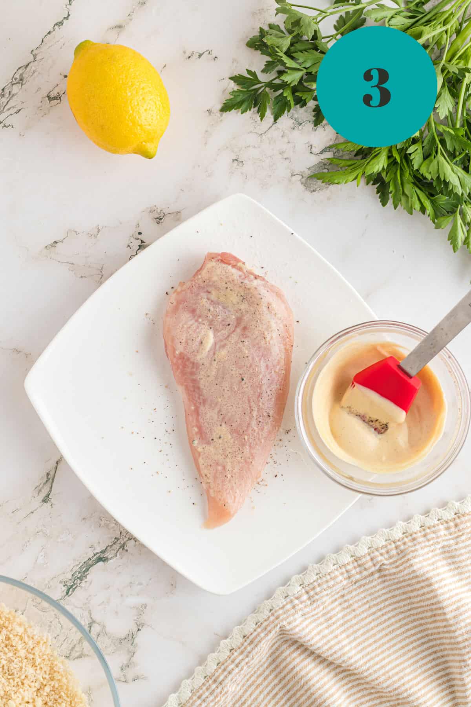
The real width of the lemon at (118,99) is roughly 6 cm.
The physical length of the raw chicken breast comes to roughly 18 cm.
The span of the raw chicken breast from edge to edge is 8 cm.
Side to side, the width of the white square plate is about 18 cm.
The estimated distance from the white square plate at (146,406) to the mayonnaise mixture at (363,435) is 15 cm.
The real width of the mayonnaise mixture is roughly 9 cm.
